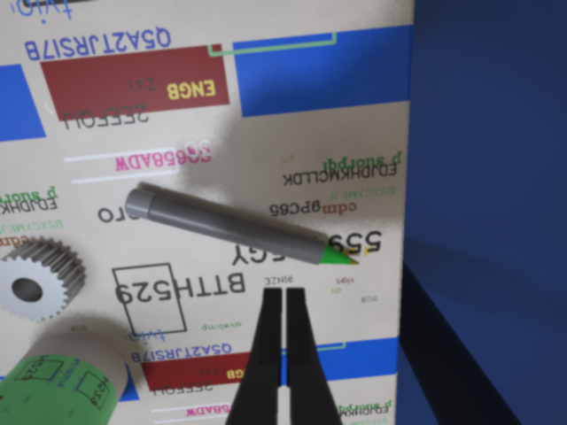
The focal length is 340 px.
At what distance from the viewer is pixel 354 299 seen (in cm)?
18.1

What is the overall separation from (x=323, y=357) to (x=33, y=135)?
0.18 metres

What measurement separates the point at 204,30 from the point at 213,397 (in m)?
0.20

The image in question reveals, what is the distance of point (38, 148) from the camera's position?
0.477 feet

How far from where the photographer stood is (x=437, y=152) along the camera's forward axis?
0.82m

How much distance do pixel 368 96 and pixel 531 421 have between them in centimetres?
156.1

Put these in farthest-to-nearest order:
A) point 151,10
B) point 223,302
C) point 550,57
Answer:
1. point 550,57
2. point 223,302
3. point 151,10

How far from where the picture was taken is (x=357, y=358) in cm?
19.7

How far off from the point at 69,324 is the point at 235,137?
0.14 m

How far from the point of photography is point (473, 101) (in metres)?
0.77

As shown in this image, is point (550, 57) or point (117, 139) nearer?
point (117, 139)

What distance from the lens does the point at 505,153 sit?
82.3 cm

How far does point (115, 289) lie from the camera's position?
17.4cm

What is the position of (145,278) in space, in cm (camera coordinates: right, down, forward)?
(-7.0, 3.4, 17.2)

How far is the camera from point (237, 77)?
0.452 feet

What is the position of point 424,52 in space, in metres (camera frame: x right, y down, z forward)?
(0.307, -0.347, 0.732)

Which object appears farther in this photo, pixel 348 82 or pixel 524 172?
pixel 524 172
